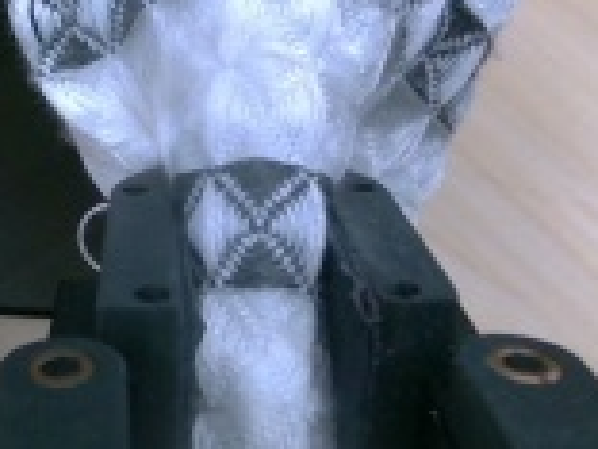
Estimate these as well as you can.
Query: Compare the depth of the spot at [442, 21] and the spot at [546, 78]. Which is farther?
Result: Looking at the spot at [442, 21] and the spot at [546, 78], the one further back is the spot at [546, 78].
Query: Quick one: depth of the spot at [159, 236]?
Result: Looking through the camera, the spot at [159, 236] is about 3.3 in away.
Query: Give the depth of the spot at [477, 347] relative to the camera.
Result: From the viewpoint of this photo, the spot at [477, 347] is 3.0 in away.
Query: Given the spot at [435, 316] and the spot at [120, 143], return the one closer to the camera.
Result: Between the spot at [435, 316] and the spot at [120, 143], the one more in the foreground is the spot at [435, 316].
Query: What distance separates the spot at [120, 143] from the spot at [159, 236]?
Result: The real-world distance between the spot at [120, 143] and the spot at [159, 236] is approximately 0.8 in.
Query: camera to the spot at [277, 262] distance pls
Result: Relative to the camera, the spot at [277, 262] sits at a depth of 3.5 in.
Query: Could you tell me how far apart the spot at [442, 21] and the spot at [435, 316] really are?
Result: The Euclidean distance from the spot at [442, 21] to the spot at [435, 316] measures 2.1 in.
